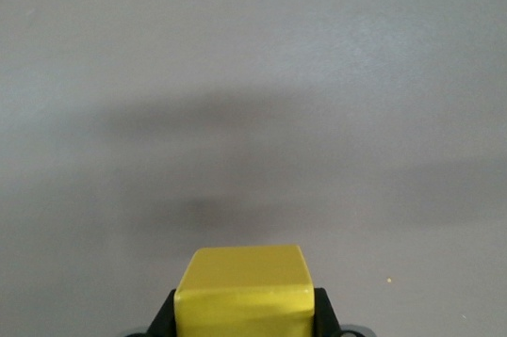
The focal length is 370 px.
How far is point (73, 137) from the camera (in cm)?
30.7
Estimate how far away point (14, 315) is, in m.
0.35
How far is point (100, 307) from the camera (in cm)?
34.3
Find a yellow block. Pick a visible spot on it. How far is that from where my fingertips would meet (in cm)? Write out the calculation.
Where the fingertips would meet: at (248, 305), depth ≈ 16.4 cm
Yellow block: at (244, 298), depth ≈ 12.8 cm
Ahead = object depth − fingertip depth = 12.8 − 16.4 = -3.6 cm
Right of the fingertips ≈ 0.1 cm
Down from the fingertips ≈ -1.5 cm
Total distance = √(ahead² + right² + down²) = √((-3.6)² + 0.1² + (-1.5)²) = 3.9 cm
